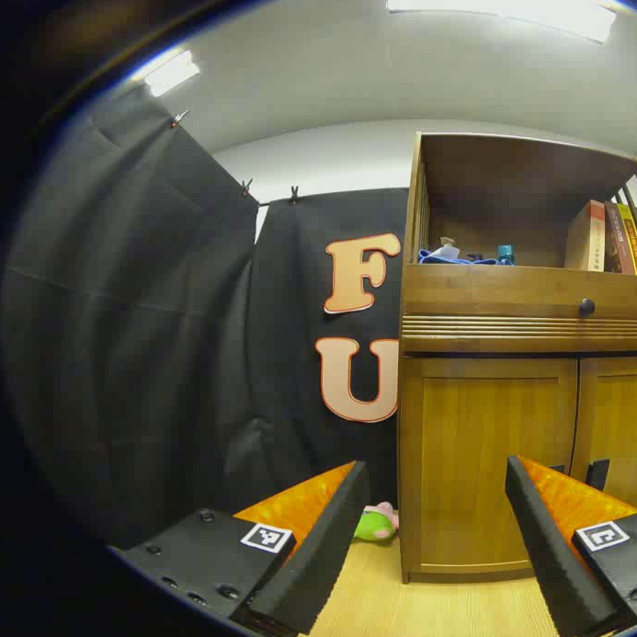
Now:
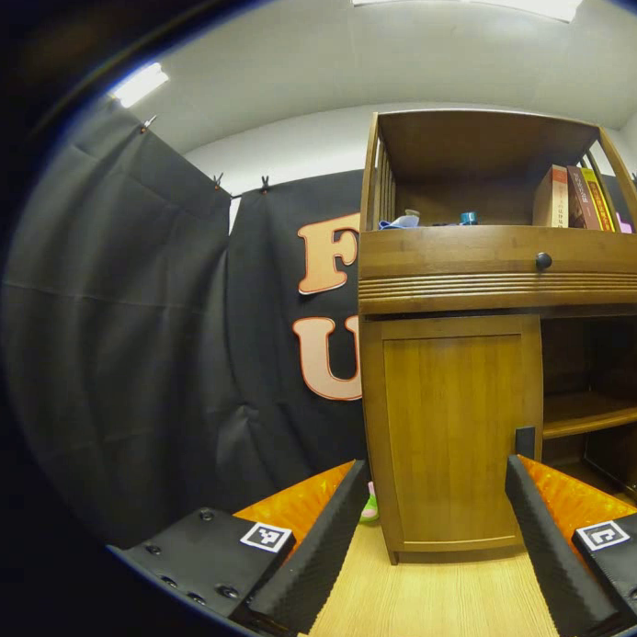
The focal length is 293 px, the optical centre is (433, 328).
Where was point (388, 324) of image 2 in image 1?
[429, 362]
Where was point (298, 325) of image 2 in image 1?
[320, 344]
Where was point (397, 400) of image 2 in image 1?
[433, 435]
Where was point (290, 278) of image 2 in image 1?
[315, 294]
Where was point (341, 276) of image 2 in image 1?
[368, 297]
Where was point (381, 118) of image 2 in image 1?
[423, 139]
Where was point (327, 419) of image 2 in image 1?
[341, 437]
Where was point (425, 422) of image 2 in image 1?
[457, 458]
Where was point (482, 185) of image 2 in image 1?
[516, 214]
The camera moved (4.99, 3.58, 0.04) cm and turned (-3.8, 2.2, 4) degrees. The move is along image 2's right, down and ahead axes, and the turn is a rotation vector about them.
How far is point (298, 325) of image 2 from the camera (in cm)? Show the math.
Same point in image 1: (320, 344)
Lens distortion: too large to triangulate
Estimated depth ≈ 95.9 cm
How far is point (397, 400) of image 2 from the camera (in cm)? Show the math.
Same point in image 1: (433, 435)
Lens distortion: too large to triangulate
Estimated depth ≈ 43.3 cm
